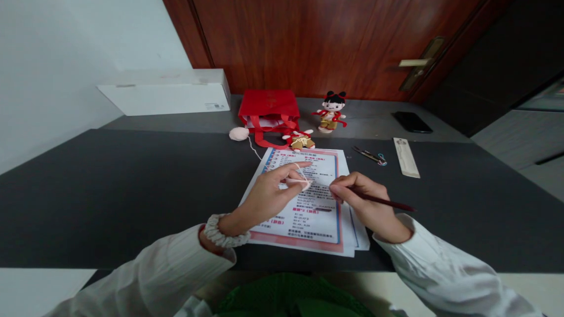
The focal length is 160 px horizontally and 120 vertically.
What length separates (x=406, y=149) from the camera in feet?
1.429

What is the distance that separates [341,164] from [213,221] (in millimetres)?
312

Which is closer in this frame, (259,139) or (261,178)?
(261,178)

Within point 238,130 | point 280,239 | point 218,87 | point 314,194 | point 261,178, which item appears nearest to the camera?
point 261,178

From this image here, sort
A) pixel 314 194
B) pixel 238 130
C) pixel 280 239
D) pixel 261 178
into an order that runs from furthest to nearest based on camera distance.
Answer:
pixel 238 130
pixel 314 194
pixel 280 239
pixel 261 178

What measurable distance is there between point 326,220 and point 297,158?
0.649 feet

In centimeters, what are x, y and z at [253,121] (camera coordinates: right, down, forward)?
(-8.0, -14.1, 44.5)

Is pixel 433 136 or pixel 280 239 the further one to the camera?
pixel 433 136

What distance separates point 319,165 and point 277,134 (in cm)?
19.1

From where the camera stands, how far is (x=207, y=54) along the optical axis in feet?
2.051

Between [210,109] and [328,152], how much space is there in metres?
0.478

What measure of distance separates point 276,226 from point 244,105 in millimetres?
435

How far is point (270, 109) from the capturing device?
477 millimetres

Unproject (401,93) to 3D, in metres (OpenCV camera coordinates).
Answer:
(0.567, -0.413, 0.693)

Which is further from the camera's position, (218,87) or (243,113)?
(218,87)

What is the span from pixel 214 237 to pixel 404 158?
1.573 feet

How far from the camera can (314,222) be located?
282mm

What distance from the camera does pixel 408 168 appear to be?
0.380 metres

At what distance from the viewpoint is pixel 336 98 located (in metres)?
0.417

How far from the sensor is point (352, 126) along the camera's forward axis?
1.805 ft

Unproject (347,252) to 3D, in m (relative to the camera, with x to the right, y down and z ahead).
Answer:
(0.103, 0.194, 0.244)

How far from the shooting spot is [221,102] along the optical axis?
56.8 cm

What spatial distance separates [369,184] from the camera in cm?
19.7
